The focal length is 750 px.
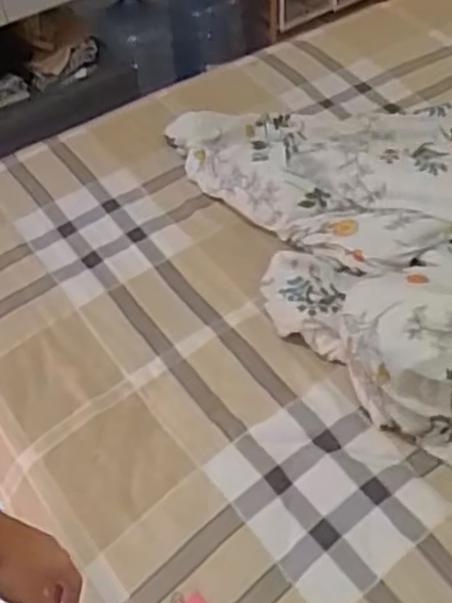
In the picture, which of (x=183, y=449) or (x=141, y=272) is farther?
(x=141, y=272)

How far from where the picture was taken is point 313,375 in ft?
3.63

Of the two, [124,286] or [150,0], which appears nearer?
[124,286]

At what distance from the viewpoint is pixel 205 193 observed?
4.423 feet

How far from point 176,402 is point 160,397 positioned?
26 millimetres

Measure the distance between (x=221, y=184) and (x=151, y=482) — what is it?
55.7 centimetres

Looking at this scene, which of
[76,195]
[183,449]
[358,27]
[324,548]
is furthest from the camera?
[358,27]

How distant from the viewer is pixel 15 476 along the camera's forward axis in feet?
3.37

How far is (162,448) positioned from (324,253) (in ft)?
1.32

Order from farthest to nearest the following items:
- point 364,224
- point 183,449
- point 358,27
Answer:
1. point 358,27
2. point 364,224
3. point 183,449

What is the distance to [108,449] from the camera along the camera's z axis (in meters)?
1.04

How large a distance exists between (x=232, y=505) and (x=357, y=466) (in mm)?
176

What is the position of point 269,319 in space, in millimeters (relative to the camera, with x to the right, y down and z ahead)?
(67, 28, 1169)

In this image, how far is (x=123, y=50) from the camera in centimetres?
225.6

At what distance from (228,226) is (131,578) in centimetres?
61.8

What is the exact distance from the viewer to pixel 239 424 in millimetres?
1057

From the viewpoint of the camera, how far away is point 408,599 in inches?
35.39

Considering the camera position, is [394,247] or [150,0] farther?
[150,0]

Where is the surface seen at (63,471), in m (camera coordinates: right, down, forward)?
(-0.221, 0.231, 1.017)

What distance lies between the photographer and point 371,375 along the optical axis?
97.3 cm

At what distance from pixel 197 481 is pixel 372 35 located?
1106 millimetres

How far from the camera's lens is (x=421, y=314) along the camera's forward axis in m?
0.93

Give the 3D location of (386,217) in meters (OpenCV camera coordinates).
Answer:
(0.248, -0.130, 1.155)
